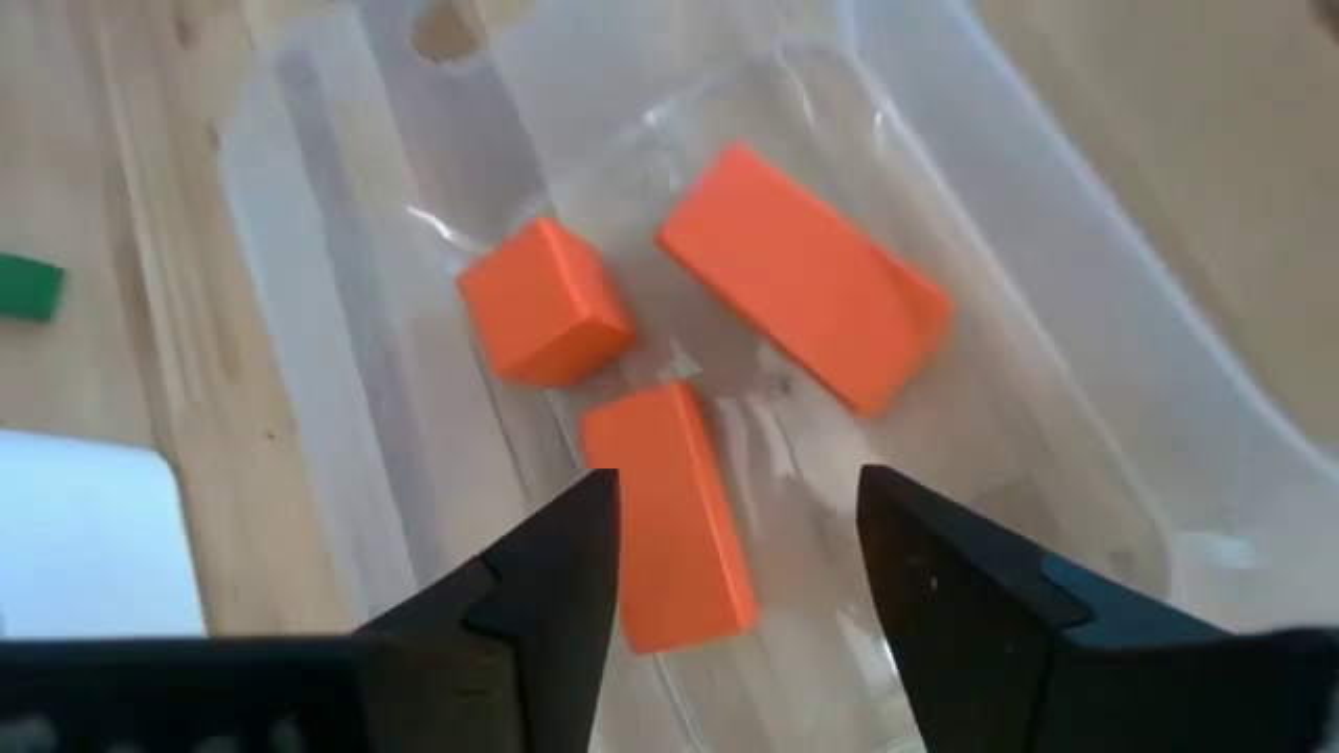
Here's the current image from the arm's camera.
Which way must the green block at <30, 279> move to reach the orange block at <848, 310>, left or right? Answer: Right
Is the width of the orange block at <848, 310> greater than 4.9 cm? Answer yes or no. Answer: No
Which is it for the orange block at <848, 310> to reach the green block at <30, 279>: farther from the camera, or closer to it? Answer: Farther
